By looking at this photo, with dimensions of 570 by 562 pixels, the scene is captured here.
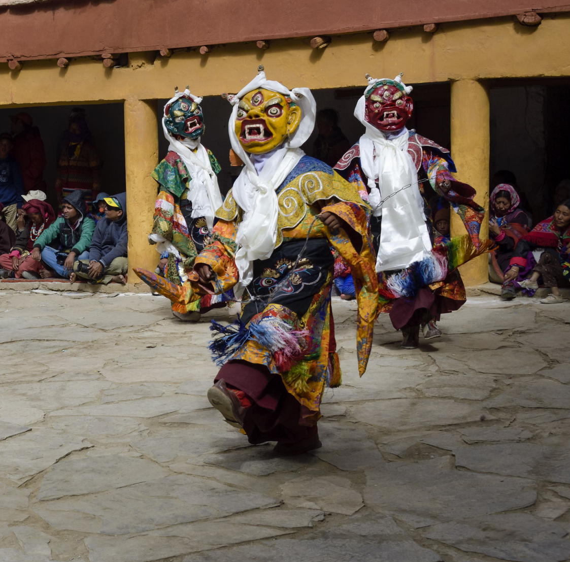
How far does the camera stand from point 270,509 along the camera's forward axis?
359 centimetres

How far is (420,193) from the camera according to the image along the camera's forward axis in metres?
6.82

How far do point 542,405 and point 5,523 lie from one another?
2.93 meters

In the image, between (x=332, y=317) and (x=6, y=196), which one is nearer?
(x=332, y=317)

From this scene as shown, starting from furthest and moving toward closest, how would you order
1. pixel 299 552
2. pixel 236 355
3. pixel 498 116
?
1. pixel 498 116
2. pixel 236 355
3. pixel 299 552

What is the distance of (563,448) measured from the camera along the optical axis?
14.1 feet

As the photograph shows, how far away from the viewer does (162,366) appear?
627cm

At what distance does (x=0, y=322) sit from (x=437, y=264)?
13.0 feet

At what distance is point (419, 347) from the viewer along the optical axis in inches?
266

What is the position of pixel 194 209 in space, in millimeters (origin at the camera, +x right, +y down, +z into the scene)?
(-805, -630, 8243)

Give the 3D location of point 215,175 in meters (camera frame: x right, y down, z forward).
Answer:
(-0.63, -0.95, 8.44)

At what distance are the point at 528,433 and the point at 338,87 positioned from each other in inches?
211

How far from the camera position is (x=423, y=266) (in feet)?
21.5

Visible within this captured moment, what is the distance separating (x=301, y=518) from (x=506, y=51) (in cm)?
620

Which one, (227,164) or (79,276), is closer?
(79,276)

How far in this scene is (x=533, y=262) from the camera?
886 cm

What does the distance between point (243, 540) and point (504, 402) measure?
91.1 inches

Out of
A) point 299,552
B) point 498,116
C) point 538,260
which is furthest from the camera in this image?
point 498,116

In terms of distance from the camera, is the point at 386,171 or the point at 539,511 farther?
the point at 386,171

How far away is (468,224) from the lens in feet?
21.6

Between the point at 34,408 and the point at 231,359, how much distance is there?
1657 millimetres

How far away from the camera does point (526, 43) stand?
8426 mm

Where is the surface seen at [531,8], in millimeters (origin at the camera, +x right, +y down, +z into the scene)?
(2213, -2440, 8325)
